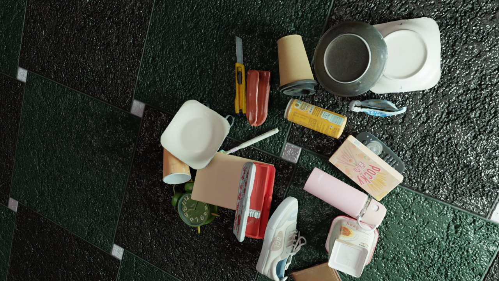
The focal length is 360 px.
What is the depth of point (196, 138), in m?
0.974
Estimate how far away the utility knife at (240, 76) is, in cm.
96.8
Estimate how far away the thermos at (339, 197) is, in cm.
88.2
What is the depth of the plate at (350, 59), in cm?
84.1
